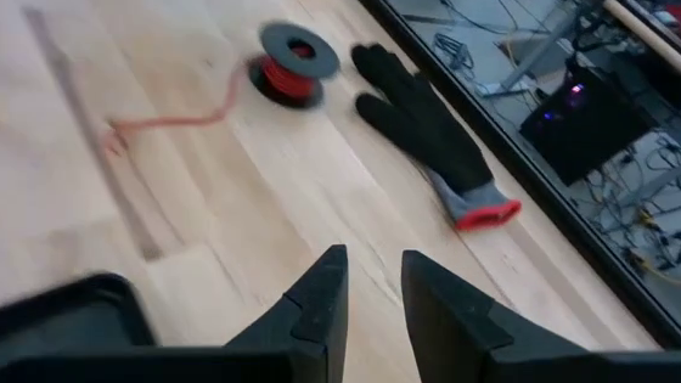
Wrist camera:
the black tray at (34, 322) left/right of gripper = Left
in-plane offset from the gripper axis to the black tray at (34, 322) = Left: 13cm, down: 5cm
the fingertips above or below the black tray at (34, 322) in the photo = Above
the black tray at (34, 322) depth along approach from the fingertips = 3cm
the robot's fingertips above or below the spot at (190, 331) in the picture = Above
